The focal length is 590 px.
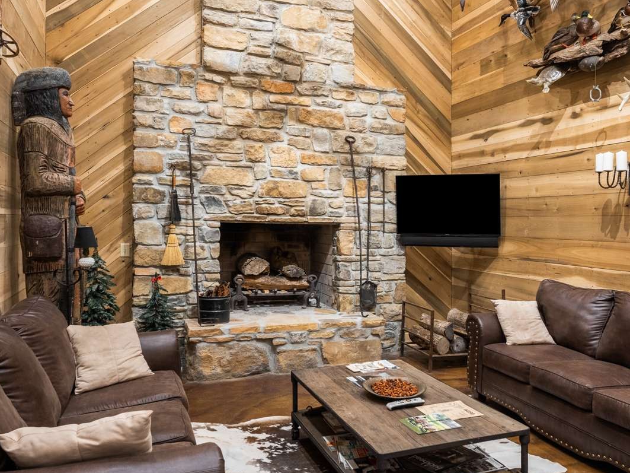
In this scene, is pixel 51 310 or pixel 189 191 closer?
pixel 51 310

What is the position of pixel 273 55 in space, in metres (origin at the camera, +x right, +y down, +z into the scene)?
(-0.36, -1.65, 5.42)

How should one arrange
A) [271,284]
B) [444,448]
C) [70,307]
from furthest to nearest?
[271,284] > [70,307] > [444,448]

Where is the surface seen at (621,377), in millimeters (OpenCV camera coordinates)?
(1725, 791, 3149)

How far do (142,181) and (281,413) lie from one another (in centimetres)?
233

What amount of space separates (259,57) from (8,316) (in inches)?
132

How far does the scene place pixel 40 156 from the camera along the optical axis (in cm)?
340

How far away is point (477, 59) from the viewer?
568 cm

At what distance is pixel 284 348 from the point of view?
4.99 m

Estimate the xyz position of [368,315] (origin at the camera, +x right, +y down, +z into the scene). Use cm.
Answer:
(50, 71, 527)

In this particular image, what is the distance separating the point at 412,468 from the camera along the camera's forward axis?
2577mm

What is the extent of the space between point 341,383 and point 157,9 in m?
3.82

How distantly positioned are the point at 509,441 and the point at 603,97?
2557mm

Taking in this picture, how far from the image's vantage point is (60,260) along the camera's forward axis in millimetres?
3564

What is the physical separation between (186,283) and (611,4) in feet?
13.1

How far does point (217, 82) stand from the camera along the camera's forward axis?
5272 millimetres

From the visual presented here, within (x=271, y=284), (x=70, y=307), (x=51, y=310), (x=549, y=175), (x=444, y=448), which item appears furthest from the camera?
(x=271, y=284)

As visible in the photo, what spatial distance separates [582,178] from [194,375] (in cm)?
341

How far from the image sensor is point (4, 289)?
3.57 m

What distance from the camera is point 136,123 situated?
509cm

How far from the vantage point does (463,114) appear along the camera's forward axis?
5.95m

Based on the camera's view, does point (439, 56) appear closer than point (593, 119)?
No
